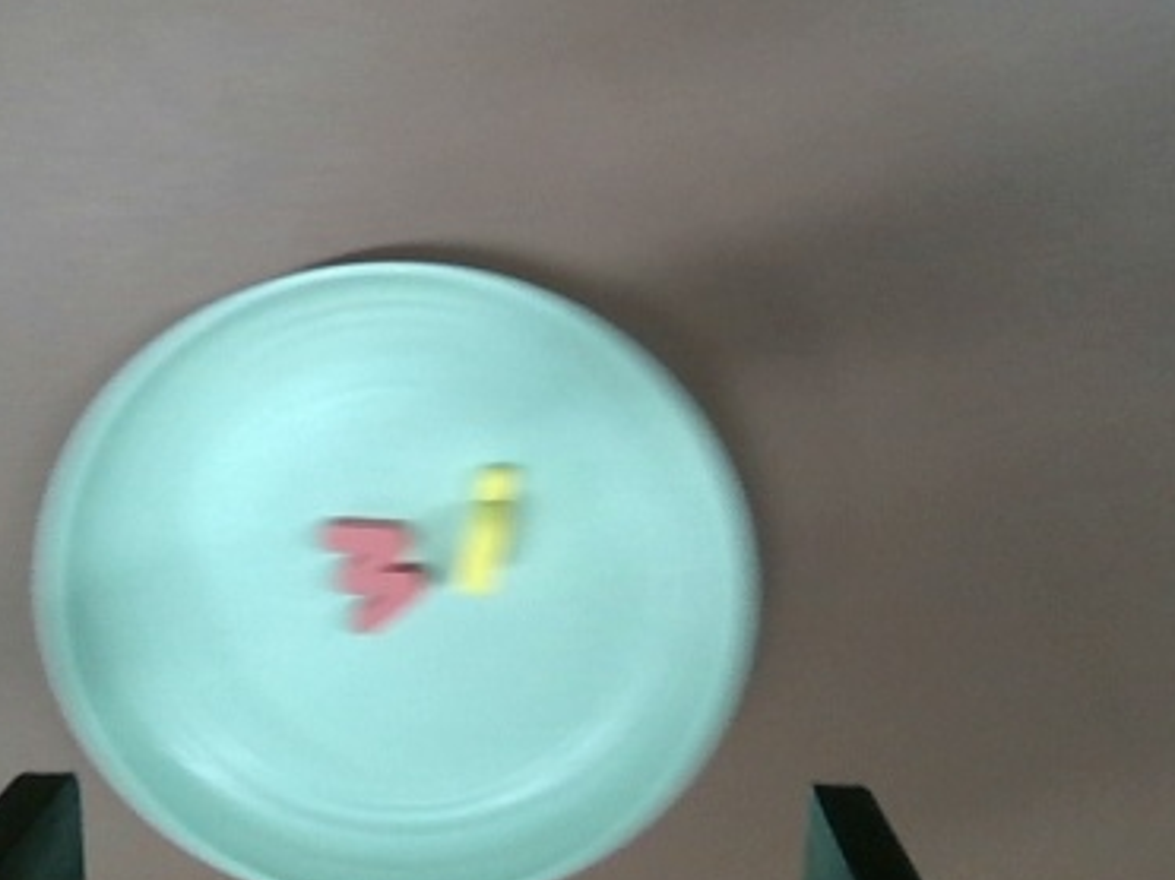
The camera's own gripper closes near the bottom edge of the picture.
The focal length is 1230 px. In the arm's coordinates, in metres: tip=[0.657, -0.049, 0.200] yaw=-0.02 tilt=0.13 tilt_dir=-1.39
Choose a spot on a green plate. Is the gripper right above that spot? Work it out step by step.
Green plate: at (378, 713)
Going straight down, the gripper lands at: (472, 449)
Error right in the picture ~ -0.032 m
Error up in the picture ~ -0.084 m
Picture right, in the arm's axes = (cos(yaw), sin(yaw)) = (cos(-0.02), sin(-0.02)) = (1.000, -0.020)
Picture up, in the arm's axes = (-sin(yaw), cos(yaw)) = (0.020, 1.000)
Move = error right * picture right + error up * picture up = -0.032 * (1.000, -0.020) + (-0.084) * (0.020, 1.000) = (-0.034, -0.083) m
Goal = tip + move = (0.657, -0.049) + (-0.034, -0.083) = (0.623, -0.132) m
Length of the move = sqrt((-0.034)**2 + (-0.083)**2) = 0.090 m
Lined up (within 0.02 m)? 0.090 >= 0.02, so no
